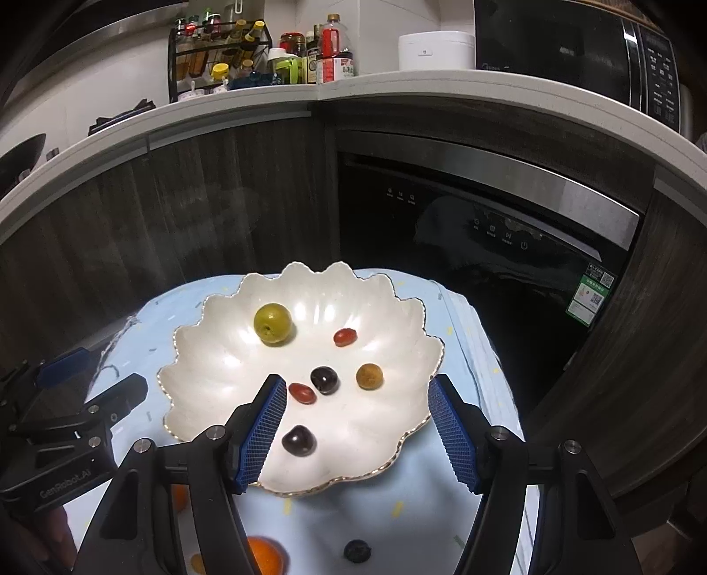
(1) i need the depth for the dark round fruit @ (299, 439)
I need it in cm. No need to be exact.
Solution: I'd say 21 cm.
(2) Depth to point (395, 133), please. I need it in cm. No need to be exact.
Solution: The depth is 42 cm.
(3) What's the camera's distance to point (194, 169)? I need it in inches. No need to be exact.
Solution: The camera is 16 in from point (194, 169).
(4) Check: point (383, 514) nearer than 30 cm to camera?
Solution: yep
